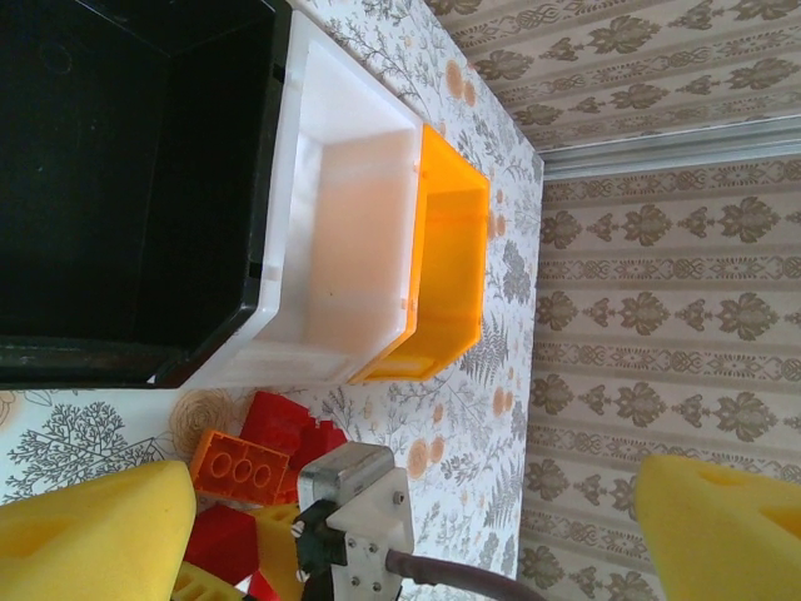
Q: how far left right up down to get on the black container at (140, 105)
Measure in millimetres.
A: 133 millimetres left, 55 millimetres up
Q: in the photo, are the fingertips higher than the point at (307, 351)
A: no
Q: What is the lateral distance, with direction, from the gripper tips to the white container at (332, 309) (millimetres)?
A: 51 millimetres left
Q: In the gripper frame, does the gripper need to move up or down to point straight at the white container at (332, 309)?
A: down
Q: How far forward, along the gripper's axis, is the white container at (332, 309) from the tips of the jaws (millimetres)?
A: ~219 millimetres
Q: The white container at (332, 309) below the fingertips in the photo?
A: no
